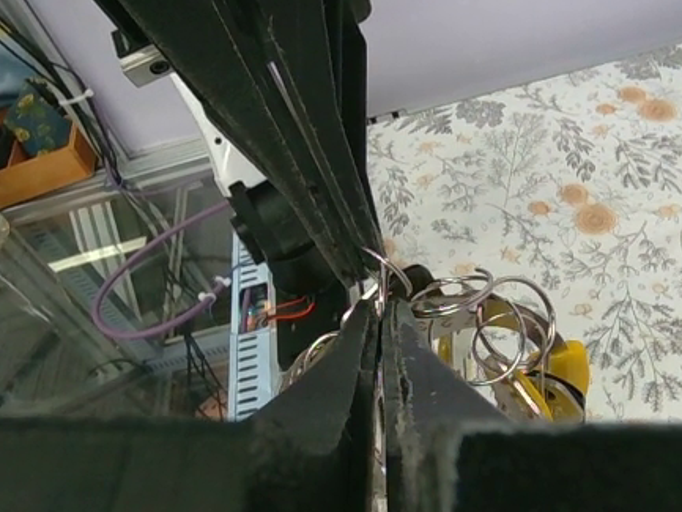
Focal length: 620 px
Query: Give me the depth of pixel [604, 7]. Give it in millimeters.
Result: roughly 746 millimeters
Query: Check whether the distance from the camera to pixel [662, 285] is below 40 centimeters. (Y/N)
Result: N
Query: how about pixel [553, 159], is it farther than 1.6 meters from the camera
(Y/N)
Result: N
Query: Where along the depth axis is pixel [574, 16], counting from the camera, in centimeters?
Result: roughly 75.4 centimeters
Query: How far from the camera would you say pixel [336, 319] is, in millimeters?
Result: roughly 568 millimeters
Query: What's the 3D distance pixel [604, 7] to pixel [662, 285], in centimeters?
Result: roughly 42.0 centimeters
